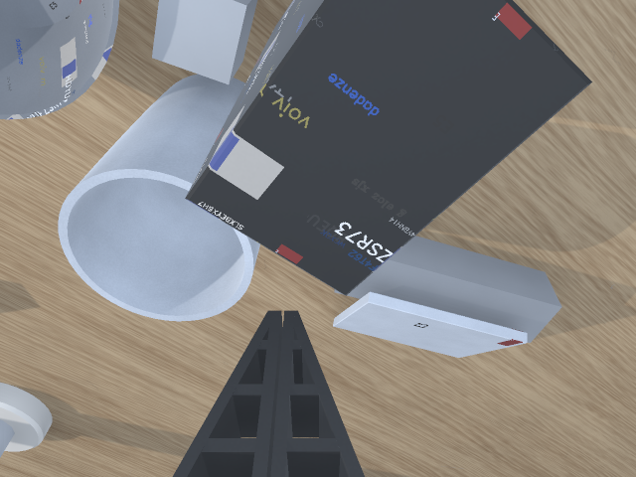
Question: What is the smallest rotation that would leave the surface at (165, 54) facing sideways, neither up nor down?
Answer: 90°

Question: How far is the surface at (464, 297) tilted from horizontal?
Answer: 0°

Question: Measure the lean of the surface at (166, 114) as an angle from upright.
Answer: 1°

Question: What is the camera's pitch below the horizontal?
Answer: 53°

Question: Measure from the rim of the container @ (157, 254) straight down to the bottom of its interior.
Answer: 10.2 centimetres

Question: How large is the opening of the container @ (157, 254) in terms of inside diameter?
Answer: 6.8 centimetres

